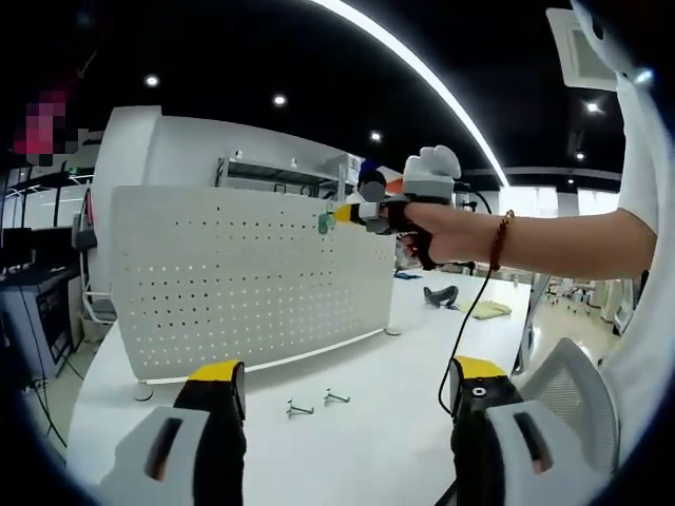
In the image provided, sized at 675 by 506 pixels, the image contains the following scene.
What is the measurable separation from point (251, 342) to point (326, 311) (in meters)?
0.194

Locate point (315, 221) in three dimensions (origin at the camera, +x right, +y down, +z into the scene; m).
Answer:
(-0.060, -0.079, 0.483)

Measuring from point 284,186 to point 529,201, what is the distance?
5.499 m

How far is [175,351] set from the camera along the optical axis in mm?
305

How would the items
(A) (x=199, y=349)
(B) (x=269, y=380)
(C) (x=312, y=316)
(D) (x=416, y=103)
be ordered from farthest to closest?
(D) (x=416, y=103) → (C) (x=312, y=316) → (B) (x=269, y=380) → (A) (x=199, y=349)

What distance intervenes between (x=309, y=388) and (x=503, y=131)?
4183 mm

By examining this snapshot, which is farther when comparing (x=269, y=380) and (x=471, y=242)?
(x=269, y=380)

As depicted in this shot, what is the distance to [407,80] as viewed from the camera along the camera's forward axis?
2026 millimetres

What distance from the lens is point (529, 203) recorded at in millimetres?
3910

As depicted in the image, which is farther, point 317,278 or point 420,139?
point 420,139

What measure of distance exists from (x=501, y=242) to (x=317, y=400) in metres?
0.376

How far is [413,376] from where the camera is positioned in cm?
41.9

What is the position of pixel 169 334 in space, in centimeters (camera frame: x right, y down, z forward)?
(-31.8, 14.0, 29.8)

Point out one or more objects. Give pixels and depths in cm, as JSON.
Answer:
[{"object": "tabletop", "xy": [359, 443], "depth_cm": 24.1}]

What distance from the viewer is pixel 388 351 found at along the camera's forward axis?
54.1 centimetres

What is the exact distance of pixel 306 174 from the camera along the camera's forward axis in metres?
2.571

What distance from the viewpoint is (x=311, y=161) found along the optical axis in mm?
3216

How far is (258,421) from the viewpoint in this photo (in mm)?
267
